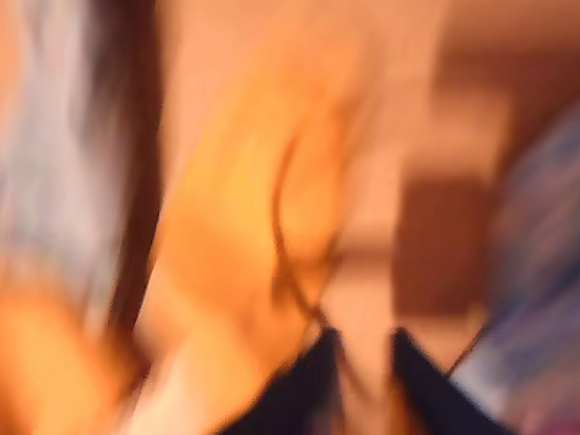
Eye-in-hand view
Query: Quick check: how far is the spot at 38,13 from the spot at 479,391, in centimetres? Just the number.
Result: 22.0
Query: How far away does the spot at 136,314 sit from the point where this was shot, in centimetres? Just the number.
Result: 28.8
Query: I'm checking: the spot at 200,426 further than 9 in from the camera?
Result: Yes
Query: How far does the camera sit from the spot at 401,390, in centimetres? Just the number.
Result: 10.5
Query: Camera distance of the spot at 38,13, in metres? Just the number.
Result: 0.250
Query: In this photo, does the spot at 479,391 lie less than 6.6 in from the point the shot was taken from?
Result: No
